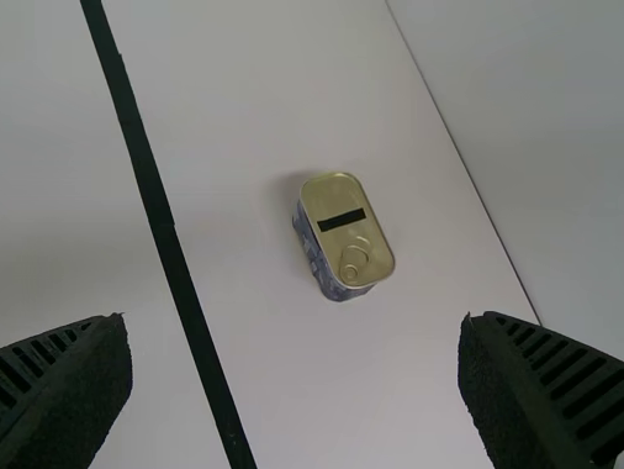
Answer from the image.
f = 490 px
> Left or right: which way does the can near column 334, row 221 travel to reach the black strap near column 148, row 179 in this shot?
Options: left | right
left
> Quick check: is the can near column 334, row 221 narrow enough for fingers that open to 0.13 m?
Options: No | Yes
Yes
